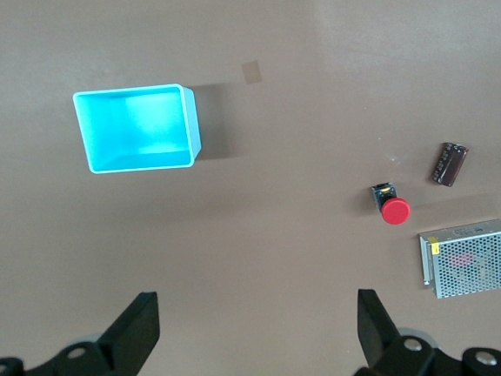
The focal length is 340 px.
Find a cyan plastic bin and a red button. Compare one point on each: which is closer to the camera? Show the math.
Cyan plastic bin: pixel (137, 128), depth ≈ 50.6 cm
Red button: pixel (395, 211), depth ≈ 45.3 cm
Depths: 45.3 < 50.6
Answer: red button
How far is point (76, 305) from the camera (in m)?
0.59
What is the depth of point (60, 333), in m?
0.61
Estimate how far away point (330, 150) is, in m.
0.51
